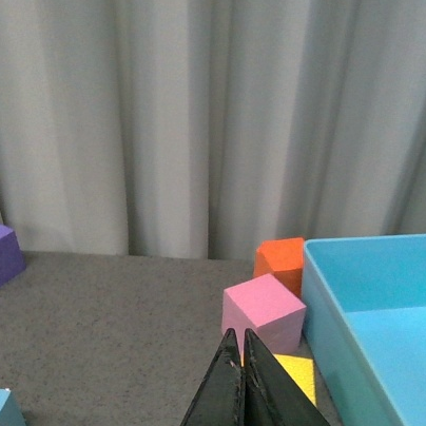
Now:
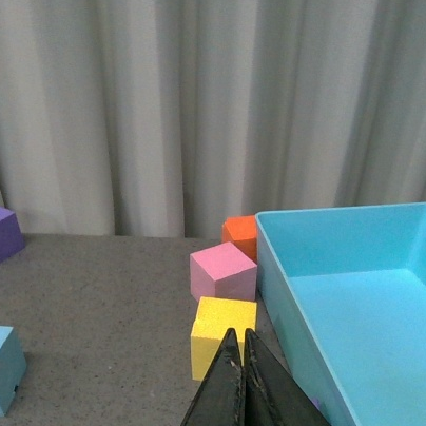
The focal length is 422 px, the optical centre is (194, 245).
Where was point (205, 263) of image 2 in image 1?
[243, 302]
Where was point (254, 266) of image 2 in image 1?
[303, 306]
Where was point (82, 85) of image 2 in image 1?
[96, 83]
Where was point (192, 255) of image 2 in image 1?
[226, 291]
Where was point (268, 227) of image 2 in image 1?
[319, 257]
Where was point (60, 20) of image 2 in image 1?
[71, 3]
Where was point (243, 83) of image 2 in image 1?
[286, 83]
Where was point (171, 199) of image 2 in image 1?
[195, 216]
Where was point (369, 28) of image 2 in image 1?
out of view
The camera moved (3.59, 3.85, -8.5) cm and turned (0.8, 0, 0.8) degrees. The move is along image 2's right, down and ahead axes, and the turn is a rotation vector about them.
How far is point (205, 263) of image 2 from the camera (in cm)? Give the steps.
In image 1: (243, 302)
Lens distortion: small
Corrected for the turn = (243, 302) rotated by (-0.8, 0, -0.8) degrees = (244, 307)
Disparity in y = 307 − 263 = 44 px
Pixels from centre = 307 − 245 = 62 px
Depth = (focal length × move down − pixels from centre × move ahead) ÷ disparity = (422 × 3.85 − 62 × (-8.5)) ÷ 44 = (1624.7 − (-527)) ÷ 44 = 2151.7 ÷ 44 = 48.9 cm
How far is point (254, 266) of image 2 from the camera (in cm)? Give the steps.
In image 1: (303, 306)
Lens distortion: small
Corrected for the turn = (303, 306) rotated by (-0.8, 0, -0.8) degrees = (304, 310)
Disparity in x = 304 − 254 = 50 px
Pixels from centre = 304 − 194 = 110 px
Depth = (focal length × move right − pixels from centre × move ahead) ÷ disparity = (422 × 3.59 − 110 × (-8.5)) ÷ 50 = (1514.98 − (-935)) ÷ 50 = 2449.98 ÷ 50 = 49.0 cm
